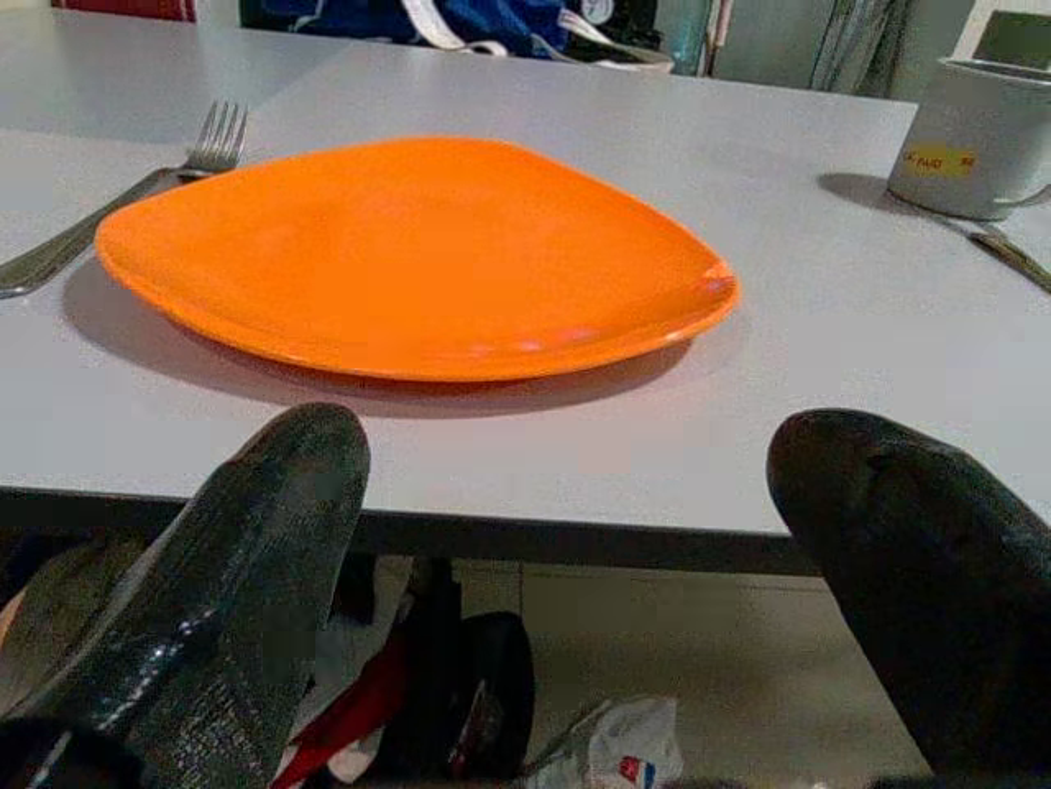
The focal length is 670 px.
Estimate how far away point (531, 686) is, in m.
0.766
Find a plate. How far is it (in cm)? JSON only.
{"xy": [419, 247], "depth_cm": 28.5}
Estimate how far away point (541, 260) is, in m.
0.286
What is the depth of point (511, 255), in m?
0.288
